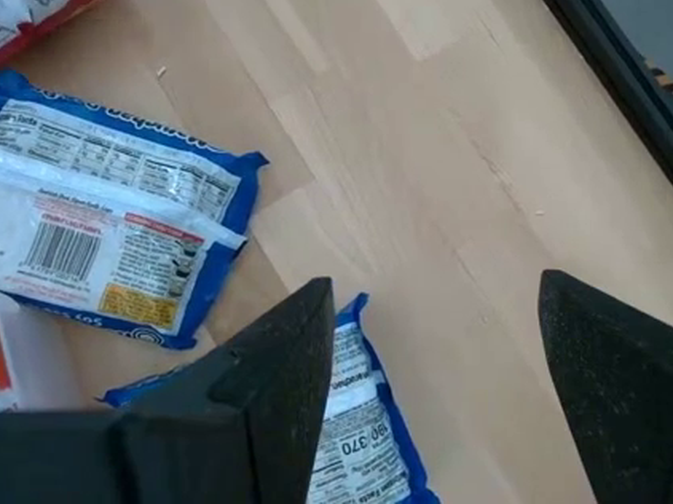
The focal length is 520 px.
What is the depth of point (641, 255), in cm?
32.7
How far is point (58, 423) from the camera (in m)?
0.035
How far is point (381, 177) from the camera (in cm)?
31.2
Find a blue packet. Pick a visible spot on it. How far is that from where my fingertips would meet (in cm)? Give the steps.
Where the fingertips would meet: pixel (434, 302), depth ≈ 10.9 cm
Blue packet: pixel (96, 214), depth ≈ 24.8 cm
Forward = object depth − fingertip depth = 24.8 − 10.9 = 13.9 cm
Right of the fingertips ≈ -15.0 cm
Down from the fingertips ≈ -1.9 cm
Distance = √(forward² + right² + down²) = √(13.9² + (-15.0)² + (-1.9)²) = 20.5 cm
